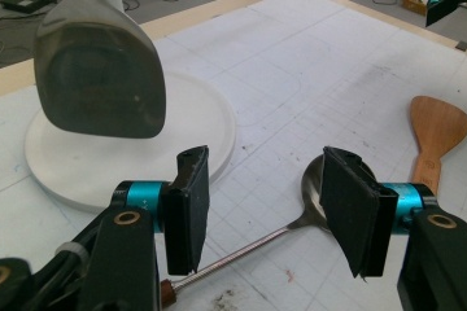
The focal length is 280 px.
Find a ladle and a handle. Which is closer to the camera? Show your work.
Ladle: at (311, 218), depth ≈ 25.3 cm
Handle: at (427, 172), depth ≈ 29.6 cm
Comparison: 25.3 < 29.6
Closer: ladle
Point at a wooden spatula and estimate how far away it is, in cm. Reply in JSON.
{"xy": [440, 122], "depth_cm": 35.9}
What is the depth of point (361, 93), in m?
0.396
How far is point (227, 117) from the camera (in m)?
0.319
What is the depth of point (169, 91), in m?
0.337
